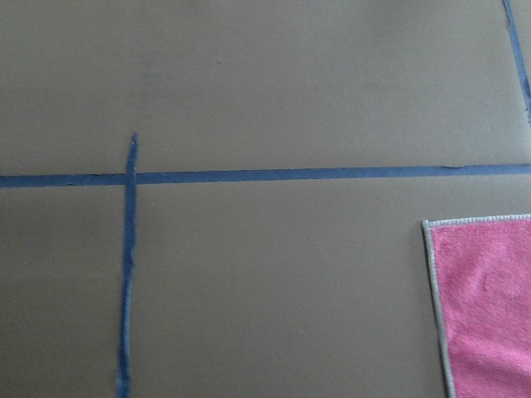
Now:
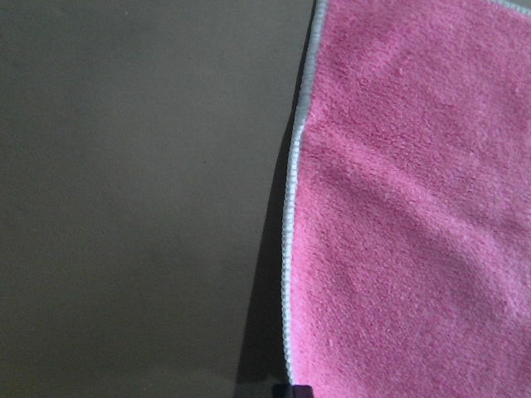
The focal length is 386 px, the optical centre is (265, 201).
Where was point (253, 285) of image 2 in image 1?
out of view
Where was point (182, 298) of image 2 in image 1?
out of view
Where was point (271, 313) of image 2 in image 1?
out of view
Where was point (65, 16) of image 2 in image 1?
[253, 300]
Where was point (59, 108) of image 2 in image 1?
[267, 359]
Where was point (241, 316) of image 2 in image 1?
out of view
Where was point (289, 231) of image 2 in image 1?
out of view
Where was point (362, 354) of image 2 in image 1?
out of view
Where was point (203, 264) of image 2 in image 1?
out of view
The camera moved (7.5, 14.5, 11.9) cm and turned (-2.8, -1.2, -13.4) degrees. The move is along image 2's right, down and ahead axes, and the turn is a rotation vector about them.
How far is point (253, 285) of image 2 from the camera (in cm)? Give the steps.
In image 1: out of view, so can't triangulate
Depth ≈ 18.3 cm
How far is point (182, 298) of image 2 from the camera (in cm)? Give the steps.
In image 1: out of view, so can't triangulate
Depth ≈ 17.6 cm
